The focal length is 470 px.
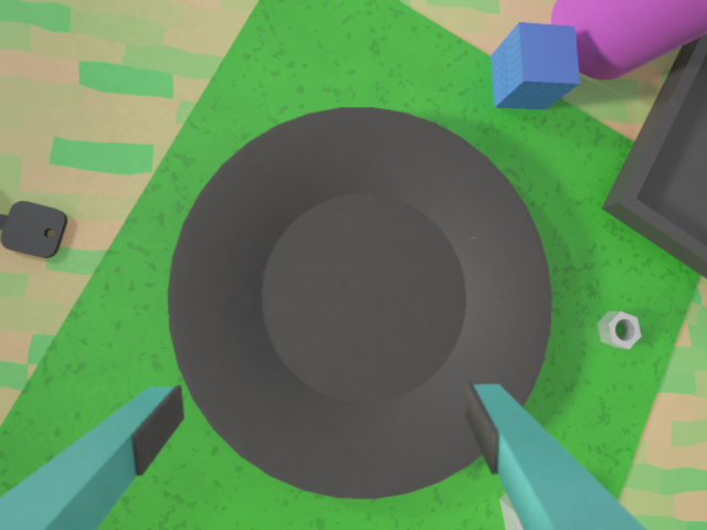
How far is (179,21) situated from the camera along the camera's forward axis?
0.704ft

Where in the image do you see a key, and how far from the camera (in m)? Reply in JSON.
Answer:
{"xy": [32, 229], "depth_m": 0.193}

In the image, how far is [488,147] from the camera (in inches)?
9.19

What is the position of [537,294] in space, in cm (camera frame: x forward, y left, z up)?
(21.4, -8.5, -1.3)

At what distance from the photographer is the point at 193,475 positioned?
0.642ft

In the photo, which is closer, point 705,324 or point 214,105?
point 214,105

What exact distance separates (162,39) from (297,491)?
0.692 ft

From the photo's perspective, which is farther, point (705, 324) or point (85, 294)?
point (705, 324)

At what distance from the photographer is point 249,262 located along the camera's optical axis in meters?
0.201

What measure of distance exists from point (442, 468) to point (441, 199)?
0.390 feet

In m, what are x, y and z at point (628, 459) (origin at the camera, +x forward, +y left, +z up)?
(0.230, -0.135, -0.096)

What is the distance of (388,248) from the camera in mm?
215

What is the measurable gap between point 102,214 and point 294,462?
0.435 feet

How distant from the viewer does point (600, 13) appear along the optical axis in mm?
211

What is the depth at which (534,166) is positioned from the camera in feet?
0.777

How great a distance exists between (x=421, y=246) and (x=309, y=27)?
118 mm

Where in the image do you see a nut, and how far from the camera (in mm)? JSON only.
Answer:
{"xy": [626, 334], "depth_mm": 232}

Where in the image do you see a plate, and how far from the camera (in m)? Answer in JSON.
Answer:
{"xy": [356, 300], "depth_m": 0.210}

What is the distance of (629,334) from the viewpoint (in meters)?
0.231

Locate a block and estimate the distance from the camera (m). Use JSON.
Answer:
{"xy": [535, 66], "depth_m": 0.210}

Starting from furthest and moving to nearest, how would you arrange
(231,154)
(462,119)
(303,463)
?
1. (462,119)
2. (231,154)
3. (303,463)
